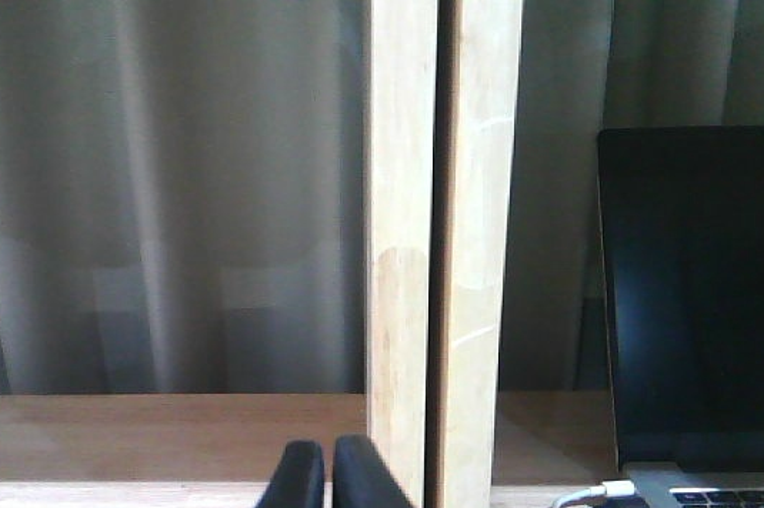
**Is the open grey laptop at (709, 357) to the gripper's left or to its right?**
right

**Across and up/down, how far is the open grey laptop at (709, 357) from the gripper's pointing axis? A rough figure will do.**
right 24 cm, down 12 cm

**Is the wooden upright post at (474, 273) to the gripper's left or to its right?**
right

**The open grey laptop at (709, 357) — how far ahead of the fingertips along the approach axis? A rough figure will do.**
30 cm

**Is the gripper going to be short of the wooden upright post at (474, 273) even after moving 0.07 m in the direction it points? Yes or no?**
yes

